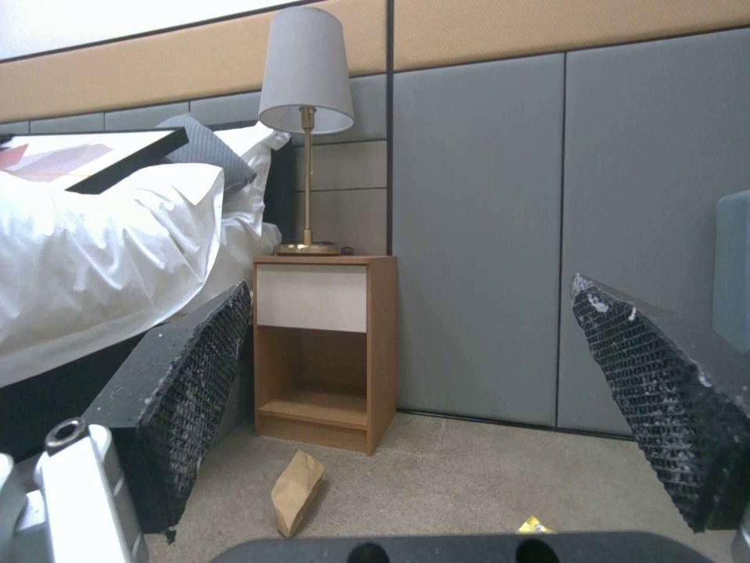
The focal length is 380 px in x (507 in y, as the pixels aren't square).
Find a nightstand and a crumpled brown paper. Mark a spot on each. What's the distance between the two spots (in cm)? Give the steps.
Nightstand: at (323, 353), depth ~ 141.1 cm
Crumpled brown paper: at (295, 491), depth ~ 80.1 cm
Gap in the image plane ~ 13.4 cm
Depth gap = 141.1 - 80.1 = 61.0 cm
Distance = sqrt(gap in the image plane**2 + depth gap**2) = sqrt(13.4**2 + 61.0**2) = 62.5 cm
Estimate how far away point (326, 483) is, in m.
0.936
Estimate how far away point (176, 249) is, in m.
0.830
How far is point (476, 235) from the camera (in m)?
1.247
